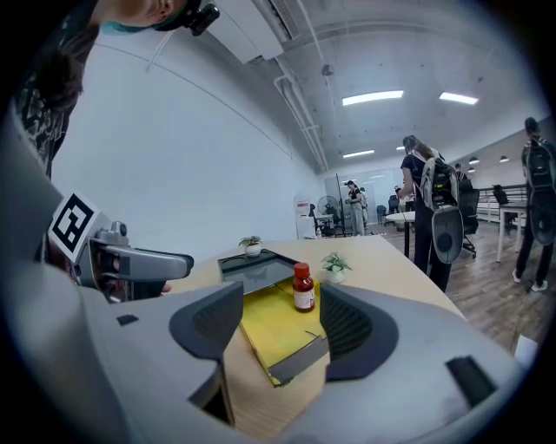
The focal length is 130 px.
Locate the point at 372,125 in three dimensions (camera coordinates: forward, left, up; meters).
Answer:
(3.411, -3.307, 3.299)

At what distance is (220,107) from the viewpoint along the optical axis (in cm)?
99.2

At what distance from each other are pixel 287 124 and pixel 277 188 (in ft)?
7.043

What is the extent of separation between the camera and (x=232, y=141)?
1.135 metres

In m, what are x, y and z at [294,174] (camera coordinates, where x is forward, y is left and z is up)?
(2.789, -0.374, 0.981)

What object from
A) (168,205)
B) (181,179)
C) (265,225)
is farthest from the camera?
(265,225)

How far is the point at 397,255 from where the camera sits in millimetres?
419

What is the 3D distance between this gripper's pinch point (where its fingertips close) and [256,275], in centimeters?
26.2

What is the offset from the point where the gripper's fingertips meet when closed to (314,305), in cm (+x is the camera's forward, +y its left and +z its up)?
(14.8, -8.9, -14.0)

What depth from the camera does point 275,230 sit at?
171.4cm

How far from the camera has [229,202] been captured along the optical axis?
105.3 cm

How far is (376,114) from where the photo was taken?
285.4 centimetres

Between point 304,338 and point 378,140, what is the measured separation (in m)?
6.731

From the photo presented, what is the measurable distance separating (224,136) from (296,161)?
2337mm

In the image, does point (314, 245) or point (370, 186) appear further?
point (370, 186)

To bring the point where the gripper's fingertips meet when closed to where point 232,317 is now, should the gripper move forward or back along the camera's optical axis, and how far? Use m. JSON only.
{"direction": "back", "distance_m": 0.032}

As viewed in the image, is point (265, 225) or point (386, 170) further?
point (386, 170)

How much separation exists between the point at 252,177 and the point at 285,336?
1.400 m

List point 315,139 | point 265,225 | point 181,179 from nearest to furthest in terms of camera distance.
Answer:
point 181,179 < point 265,225 < point 315,139

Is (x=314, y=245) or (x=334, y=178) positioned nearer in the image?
(x=314, y=245)

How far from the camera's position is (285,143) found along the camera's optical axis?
2.536 m

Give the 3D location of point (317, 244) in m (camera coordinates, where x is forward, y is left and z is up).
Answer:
(0.788, -0.246, -0.162)

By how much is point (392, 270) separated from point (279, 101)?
11.690ft

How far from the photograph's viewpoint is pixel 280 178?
6.755 feet

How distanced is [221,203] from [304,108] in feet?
7.616

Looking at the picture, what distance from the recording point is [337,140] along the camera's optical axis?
4.386m

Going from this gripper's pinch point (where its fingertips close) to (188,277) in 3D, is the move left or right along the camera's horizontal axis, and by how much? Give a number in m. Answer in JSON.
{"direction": "left", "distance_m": 0.387}
